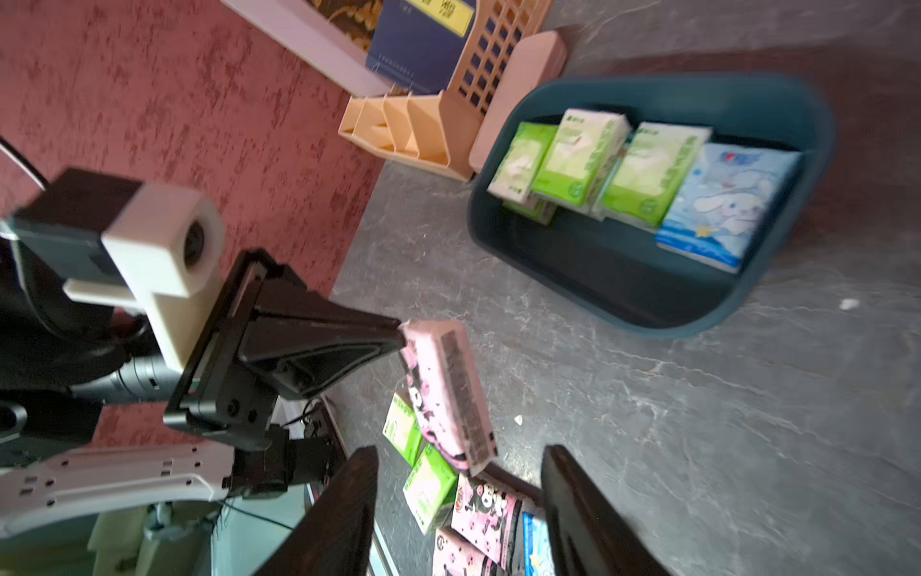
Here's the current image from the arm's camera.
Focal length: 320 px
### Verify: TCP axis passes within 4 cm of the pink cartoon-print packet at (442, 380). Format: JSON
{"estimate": true}

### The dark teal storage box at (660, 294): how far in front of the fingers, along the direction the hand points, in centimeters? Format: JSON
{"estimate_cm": 16}

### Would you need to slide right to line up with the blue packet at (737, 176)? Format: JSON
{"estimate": true}

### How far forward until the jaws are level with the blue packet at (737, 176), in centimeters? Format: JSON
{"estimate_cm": 16}

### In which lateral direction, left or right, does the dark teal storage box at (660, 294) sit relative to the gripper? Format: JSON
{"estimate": "right"}

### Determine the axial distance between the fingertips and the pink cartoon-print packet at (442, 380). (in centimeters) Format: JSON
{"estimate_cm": 6}

